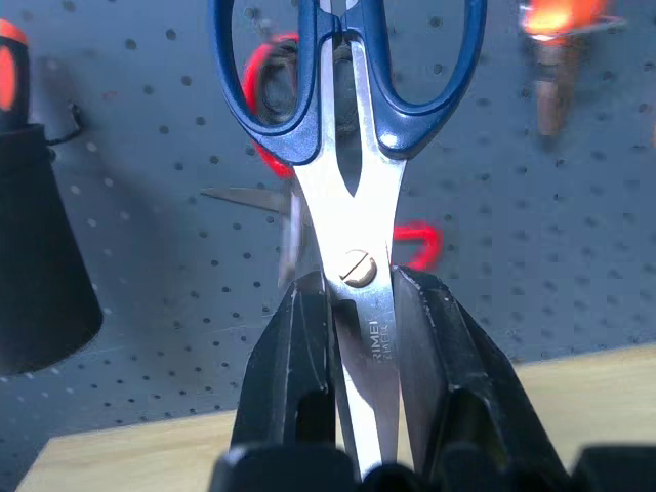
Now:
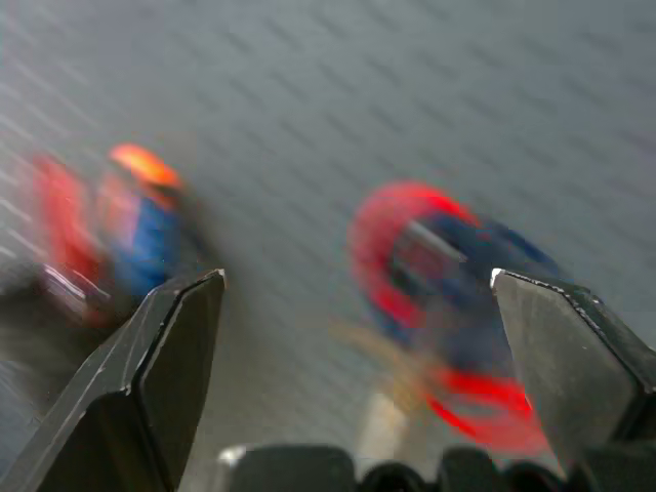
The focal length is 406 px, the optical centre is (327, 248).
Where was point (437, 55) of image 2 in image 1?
out of view
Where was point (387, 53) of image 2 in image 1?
out of view
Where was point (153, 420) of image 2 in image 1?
on the gripper
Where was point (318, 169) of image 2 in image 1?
hidden
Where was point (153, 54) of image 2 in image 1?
out of view
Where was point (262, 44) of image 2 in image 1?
out of view
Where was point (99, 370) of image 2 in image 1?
on the gripper
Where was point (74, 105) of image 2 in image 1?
out of view
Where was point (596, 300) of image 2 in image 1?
on the gripper
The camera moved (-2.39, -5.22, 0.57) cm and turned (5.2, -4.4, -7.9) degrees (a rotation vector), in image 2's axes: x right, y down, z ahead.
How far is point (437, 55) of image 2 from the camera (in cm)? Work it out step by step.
Match in image 1: out of view, so can't triangulate
Estimated depth ≈ 21.3 cm
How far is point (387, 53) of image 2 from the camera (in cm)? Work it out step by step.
Match in image 1: out of view, so can't triangulate
Estimated depth ≈ 21.5 cm
